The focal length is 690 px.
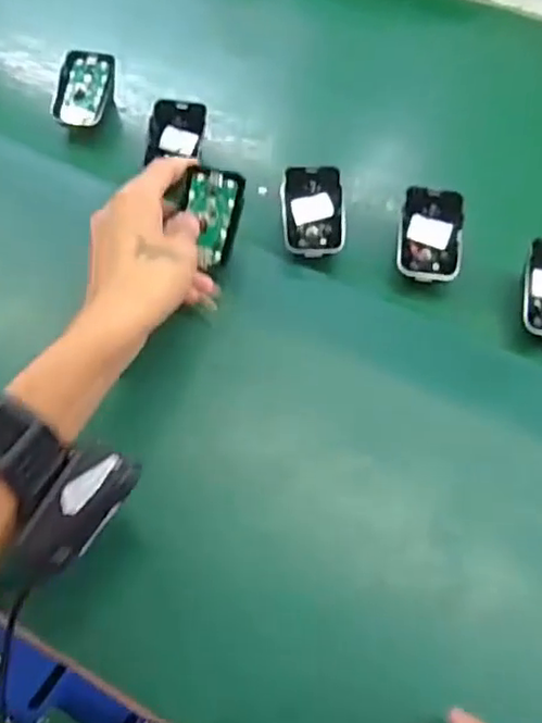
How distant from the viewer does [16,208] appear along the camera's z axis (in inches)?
25.67

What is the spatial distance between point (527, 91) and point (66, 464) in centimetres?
75.6

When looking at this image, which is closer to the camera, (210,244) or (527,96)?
(210,244)

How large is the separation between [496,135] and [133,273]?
67.3 cm

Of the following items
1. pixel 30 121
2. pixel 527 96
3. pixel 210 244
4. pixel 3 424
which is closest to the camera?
pixel 3 424

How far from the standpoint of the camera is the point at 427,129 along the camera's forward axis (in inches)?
37.99

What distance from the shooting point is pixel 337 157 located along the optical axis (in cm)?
103.6

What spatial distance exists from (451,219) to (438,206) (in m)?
0.013

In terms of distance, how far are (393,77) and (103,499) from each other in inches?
31.23

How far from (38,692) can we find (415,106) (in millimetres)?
834

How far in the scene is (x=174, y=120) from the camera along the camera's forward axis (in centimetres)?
54.2

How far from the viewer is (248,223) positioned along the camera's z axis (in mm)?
556

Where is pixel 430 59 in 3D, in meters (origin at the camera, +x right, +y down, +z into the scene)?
(0.206, -0.393, 0.899)

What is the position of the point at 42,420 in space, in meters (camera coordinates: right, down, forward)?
(-0.120, 0.030, 0.358)

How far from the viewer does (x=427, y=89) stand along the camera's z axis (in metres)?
0.934

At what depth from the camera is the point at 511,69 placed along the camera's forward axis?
0.852 m

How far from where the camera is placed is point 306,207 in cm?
51.7

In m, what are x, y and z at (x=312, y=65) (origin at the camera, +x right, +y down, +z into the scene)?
(0.056, -0.409, 0.950)

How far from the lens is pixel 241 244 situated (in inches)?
21.84

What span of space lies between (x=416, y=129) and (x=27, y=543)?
0.827 metres

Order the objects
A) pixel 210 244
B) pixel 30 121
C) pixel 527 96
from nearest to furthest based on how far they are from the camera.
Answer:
1. pixel 210 244
2. pixel 30 121
3. pixel 527 96

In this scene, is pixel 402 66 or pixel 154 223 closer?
pixel 154 223

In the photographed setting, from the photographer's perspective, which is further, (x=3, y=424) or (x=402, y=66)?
(x=402, y=66)
